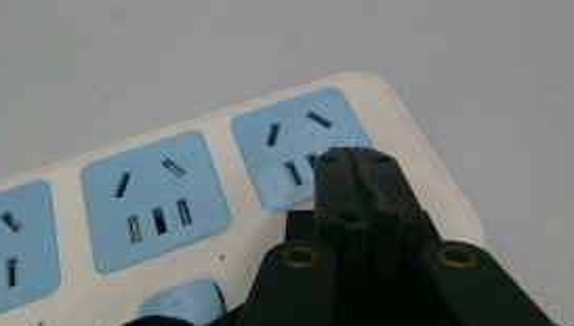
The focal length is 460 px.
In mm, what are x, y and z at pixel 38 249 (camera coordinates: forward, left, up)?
(115, 60, -21)

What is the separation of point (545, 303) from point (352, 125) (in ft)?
0.243

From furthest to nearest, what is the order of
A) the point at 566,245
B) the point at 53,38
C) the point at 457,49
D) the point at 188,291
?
the point at 53,38 → the point at 457,49 → the point at 566,245 → the point at 188,291

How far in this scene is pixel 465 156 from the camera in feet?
0.497

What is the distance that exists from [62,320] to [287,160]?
65 millimetres

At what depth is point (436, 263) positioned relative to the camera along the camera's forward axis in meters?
0.071

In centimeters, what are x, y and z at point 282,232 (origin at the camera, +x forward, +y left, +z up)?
(11.2, 0.1, -1.7)

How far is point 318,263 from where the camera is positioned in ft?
0.233

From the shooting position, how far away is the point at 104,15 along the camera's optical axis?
8.32 inches

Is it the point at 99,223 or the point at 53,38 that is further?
the point at 53,38

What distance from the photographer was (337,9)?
201mm

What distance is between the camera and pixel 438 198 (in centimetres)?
11.4

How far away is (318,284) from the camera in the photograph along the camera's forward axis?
0.066m

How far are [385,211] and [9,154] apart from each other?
0.149 metres

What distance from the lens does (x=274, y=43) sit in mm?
193

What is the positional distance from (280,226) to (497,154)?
0.084 metres

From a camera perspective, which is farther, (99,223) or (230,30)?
(230,30)

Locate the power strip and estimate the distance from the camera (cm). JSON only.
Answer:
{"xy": [32, 249], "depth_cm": 11.5}
